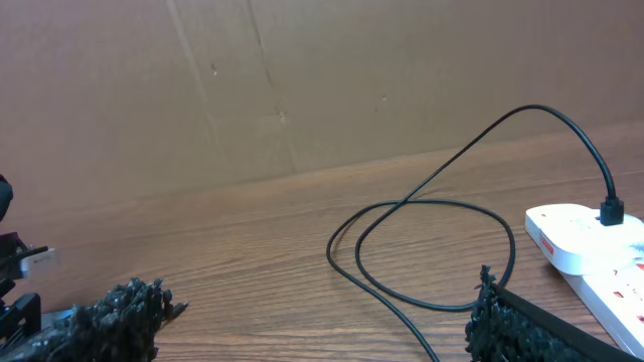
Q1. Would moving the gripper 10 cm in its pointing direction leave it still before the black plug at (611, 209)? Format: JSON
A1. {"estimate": true}

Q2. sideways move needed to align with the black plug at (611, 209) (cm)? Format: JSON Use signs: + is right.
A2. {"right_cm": 22.9}

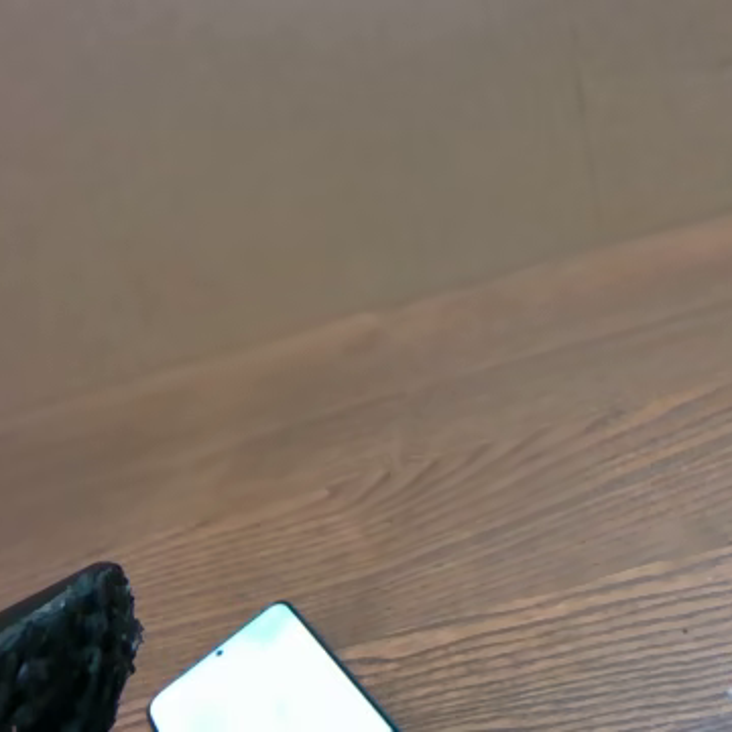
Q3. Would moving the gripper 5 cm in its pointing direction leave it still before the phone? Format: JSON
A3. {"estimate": true}

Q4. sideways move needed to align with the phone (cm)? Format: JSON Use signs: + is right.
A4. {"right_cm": -8.1}

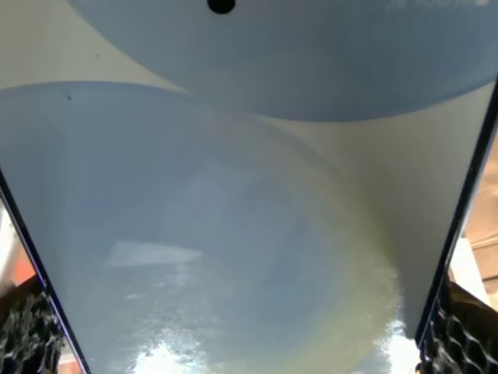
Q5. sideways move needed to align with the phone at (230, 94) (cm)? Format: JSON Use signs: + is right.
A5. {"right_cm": -0.2}

